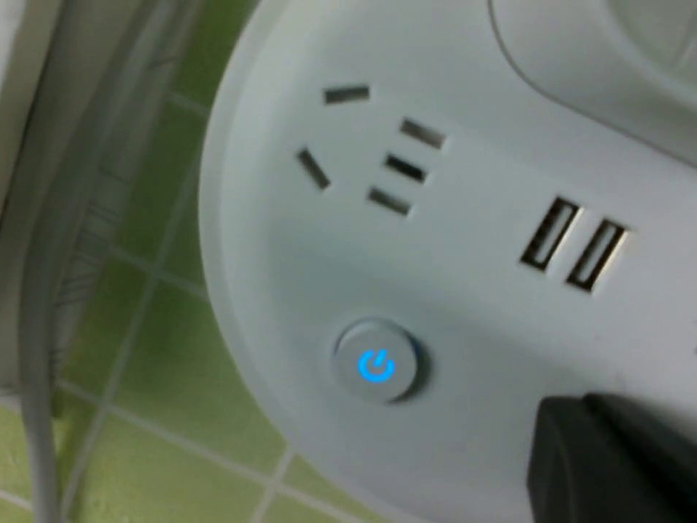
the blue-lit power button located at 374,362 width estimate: 1.5 cm.
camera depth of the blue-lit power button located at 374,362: 12.0 cm.
